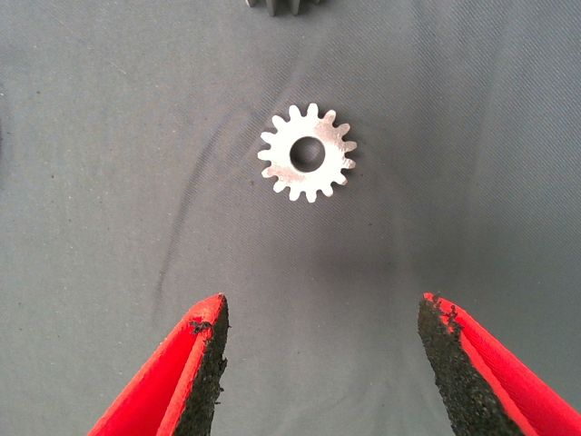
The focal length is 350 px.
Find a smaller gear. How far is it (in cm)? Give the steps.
Pixel: (310, 126)
Opposite edges: (303, 192), (312, 102)
Apparent span = √((312 - 303)² + (192 - 102)²) = 90 px
Actual span ≈ 3.8 cm
Distance = focal length · actual span / apparent span = 350 · 3.8 / 90 = 14.8 cm
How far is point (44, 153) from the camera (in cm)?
16.5
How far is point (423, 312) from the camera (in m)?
0.091
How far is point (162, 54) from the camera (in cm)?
15.5
